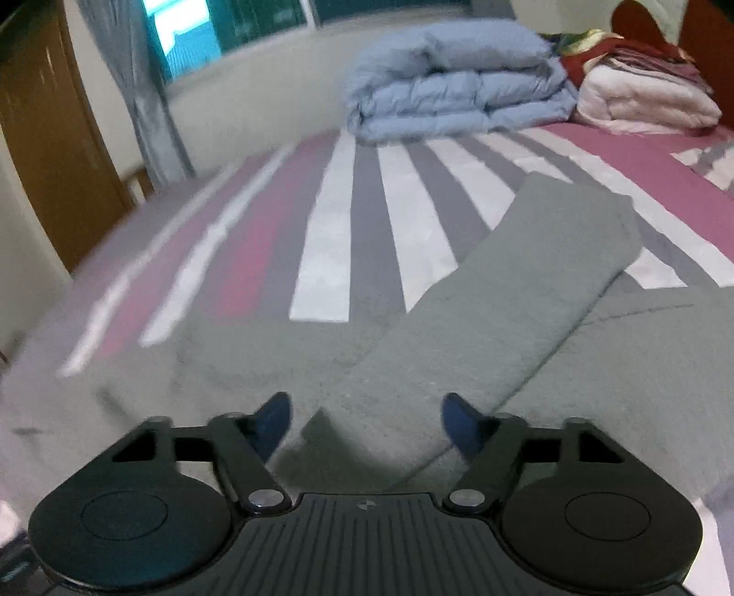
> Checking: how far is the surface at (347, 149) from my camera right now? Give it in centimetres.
70.4
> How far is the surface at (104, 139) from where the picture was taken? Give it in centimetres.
122.5
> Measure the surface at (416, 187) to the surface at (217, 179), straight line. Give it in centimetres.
68.5
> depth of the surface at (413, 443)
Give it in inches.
7.6
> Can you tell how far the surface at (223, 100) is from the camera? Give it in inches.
50.2
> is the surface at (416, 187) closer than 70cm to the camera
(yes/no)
Yes
